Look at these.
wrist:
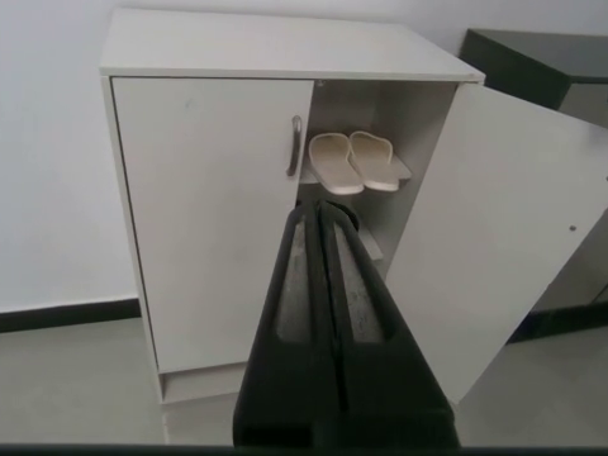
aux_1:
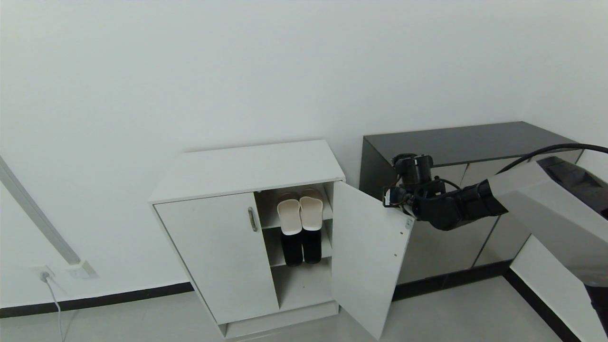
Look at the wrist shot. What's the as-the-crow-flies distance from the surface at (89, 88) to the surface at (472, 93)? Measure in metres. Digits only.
0.602
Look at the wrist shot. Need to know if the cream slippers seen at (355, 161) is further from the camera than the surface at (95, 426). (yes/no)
no
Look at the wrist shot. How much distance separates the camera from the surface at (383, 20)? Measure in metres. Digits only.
0.755
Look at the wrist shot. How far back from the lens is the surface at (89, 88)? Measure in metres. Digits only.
0.678
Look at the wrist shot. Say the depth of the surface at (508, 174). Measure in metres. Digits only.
0.587
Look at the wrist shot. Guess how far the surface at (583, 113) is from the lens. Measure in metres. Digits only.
0.673
